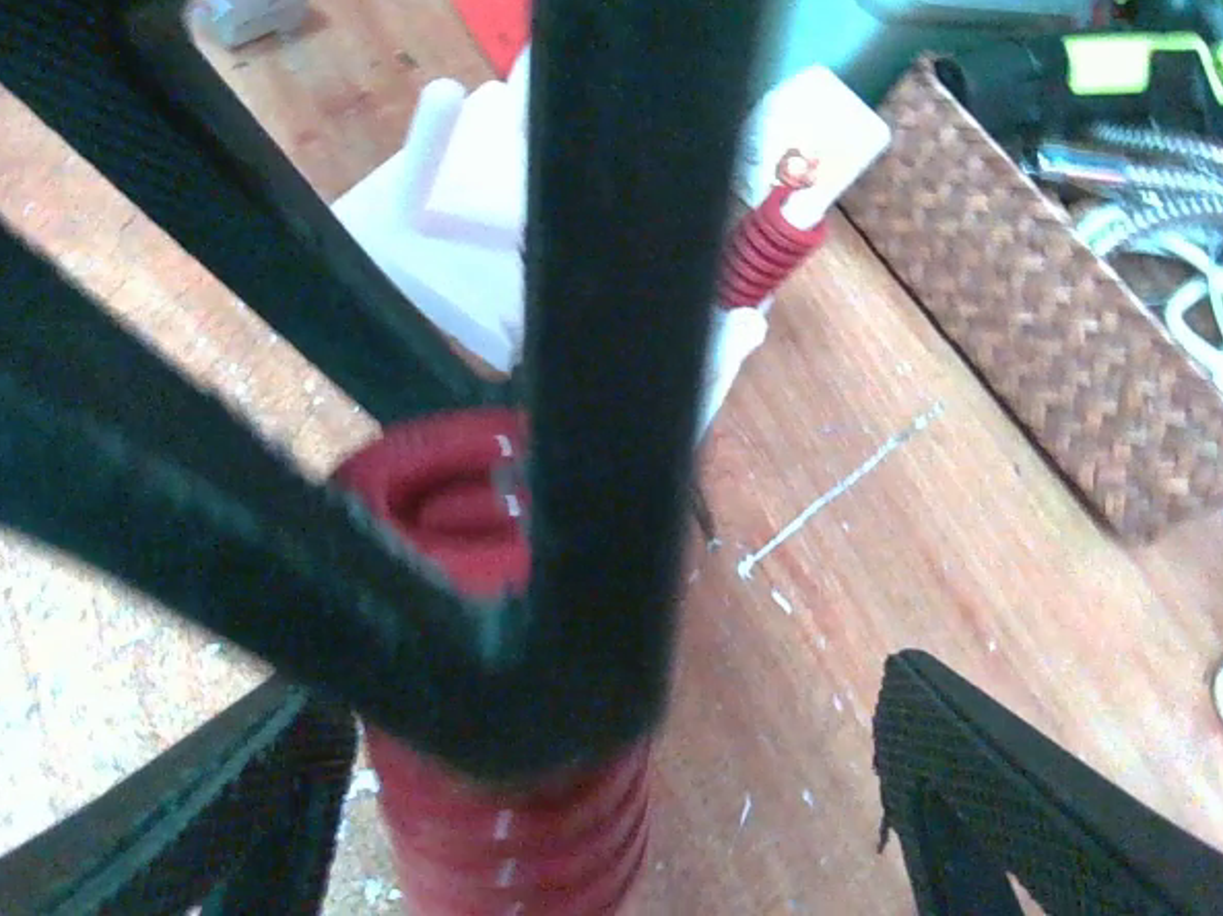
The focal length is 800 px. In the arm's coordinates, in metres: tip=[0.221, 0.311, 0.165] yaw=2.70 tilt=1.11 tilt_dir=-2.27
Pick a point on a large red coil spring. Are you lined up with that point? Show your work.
Large red coil spring: at (557, 844)
Where the gripper would land if lowered vertically: (359, 824)
Offset right in the image ≈ -0.012 m, after correcting for the viewing angle (in raw pixels, the point is right of the landing spot)
Offset up in the image ≈ -0.018 m
Image right, in the arm's axes = (cos(yaw), sin(yaw)) = (cos(2.70), sin(2.70)) = (-0.904, 0.427)
Image up, in the arm's axes = (-sin(yaw), cos(yaw)) = (-0.427, -0.904)
Move = offset right × image right + offset up × image up = -0.012 × (-0.904, 0.427) + (-0.018) × (-0.427, -0.904) = (0.019, 0.011) m
Goal = tip + move = (0.221, 0.311) + (0.019, 0.011) = (0.240, 0.322) m
Distance to move = √(0.019² + 0.011²) = 0.022 m
Lined up (within 0.02 m)? 0.022 ≥ 0.02, so no
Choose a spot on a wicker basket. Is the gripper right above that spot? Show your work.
Wicker basket: at (1042, 318)
Where the gripper would land if lowered vertically: (359, 824)
Offset right in the image ≈ 0.278 m
Offset up in the image ≈ 0.231 m
Image right, in the arm's axes = (cos(yaw), sin(yaw)) = (cos(2.70), sin(2.70)) = (-0.904, 0.427)
Image up, in the arm's axes = (-sin(yaw), cos(yaw)) = (-0.427, -0.904)
Move = offset right × image right + offset up × image up = 0.278 × (-0.904, 0.427) + 0.231 × (-0.427, -0.904) = (-0.350, -0.090) m
Goal = tip + move = (0.221, 0.311) + (-0.350, -0.090) = (-0.129, 0.221) m
Distance to move = √((-0.350)² + (-0.090)²) = 0.361 m
Lined up (within 0.02 m)? 0.361 ≥ 0.02, so no
